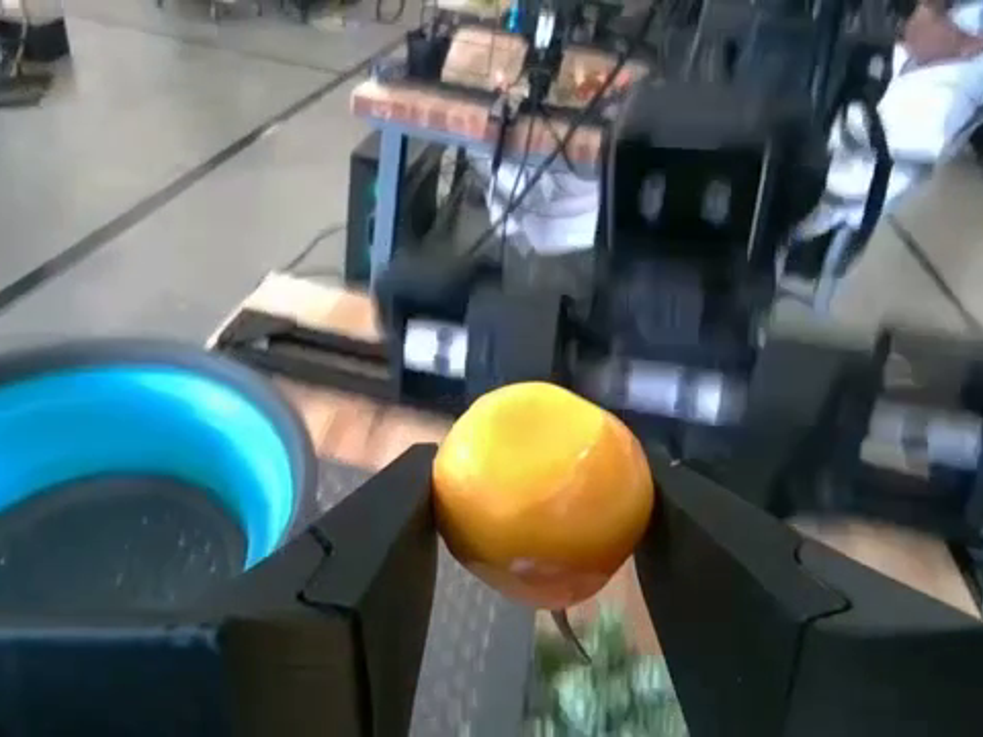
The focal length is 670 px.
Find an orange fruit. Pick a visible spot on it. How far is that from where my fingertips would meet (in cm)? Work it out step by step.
Where the fingertips would meet: at (534, 490), depth ≈ 11.0 cm
Orange fruit: at (543, 498), depth ≈ 8.6 cm
Ahead = object depth − fingertip depth = 8.6 − 11.0 = -2.4 cm
Right of the fingertips ≈ -0.1 cm
Down from the fingertips ≈ -0.3 cm
Distance = √(ahead² + right² + down²) = √((-2.4)² + (-0.1)² + (-0.3)²) = 2.4 cm
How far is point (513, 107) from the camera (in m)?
1.55
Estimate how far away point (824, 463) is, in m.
0.19
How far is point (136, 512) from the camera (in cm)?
34.6
